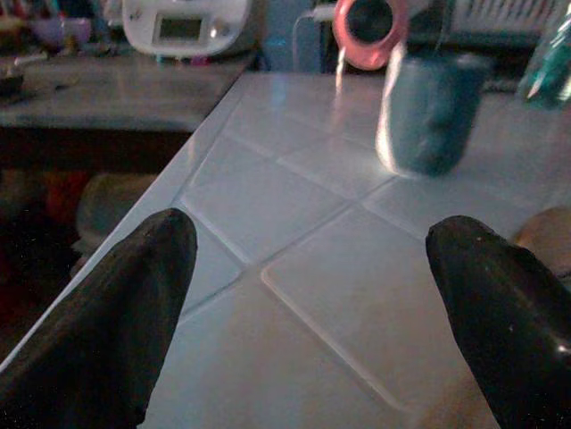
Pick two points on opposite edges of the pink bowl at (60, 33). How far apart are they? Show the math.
Actual span ≈ 7.0 cm
Endpoints: (60, 18), (60, 47)
Apparent span = 47 - 18 = 29 px
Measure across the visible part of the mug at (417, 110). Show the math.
Actual span ≈ 6.9 cm
Endpoints: (383, 104), (472, 122)
Apparent span = √((472 - 383)² + (122 - 104)²) = 91 px
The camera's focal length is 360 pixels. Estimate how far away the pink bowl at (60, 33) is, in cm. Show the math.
Depth = focal length × actual span / apparent span = 360 × 7.0 / 29 = 86.9 cm
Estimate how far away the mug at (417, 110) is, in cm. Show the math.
Depth = focal length × actual span / apparent span = 360 × 6.9 / 91 = 27.3 cm
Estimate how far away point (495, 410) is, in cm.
7.4
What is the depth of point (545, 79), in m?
0.508
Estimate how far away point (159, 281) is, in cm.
7.6
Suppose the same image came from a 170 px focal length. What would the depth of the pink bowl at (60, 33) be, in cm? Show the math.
Depth = focal length × actual span / apparent span = 170 × 7.0 / 29 = 41.0 cm
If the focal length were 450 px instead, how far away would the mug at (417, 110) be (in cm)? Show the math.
Depth = focal length × actual span / apparent span = 450 × 6.9 / 91 = 34.1 cm
